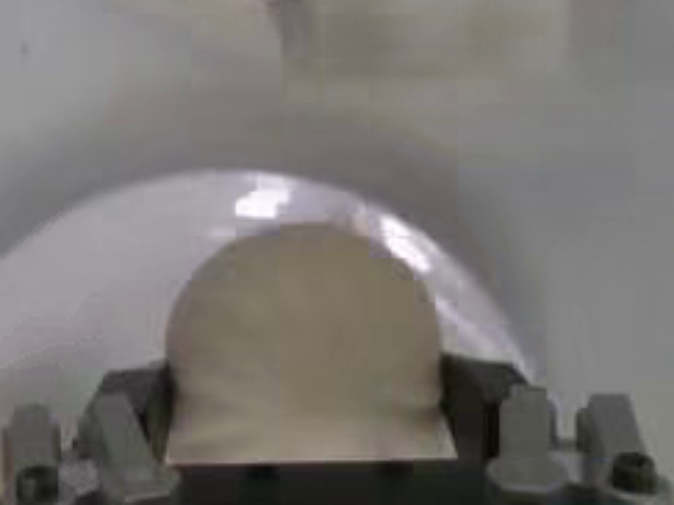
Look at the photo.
From where this photo was taken, how far away is point (4, 364)? (Unit: meters)
0.410
Kindly provide the distance between point (59, 56) and point (320, 48). (Unit: meters)
0.211
Does the gap between the lens and point (575, 176) exceed 0.2 m?
Yes.
Find the depth of point (550, 256). (Unit: meters)
0.487
Find the real distance, not the image one, between point (348, 51) and point (4, 364). (Unit: meters)
0.236
Work out which of point (348, 51) and point (59, 56) is closer to the camera.
point (348, 51)
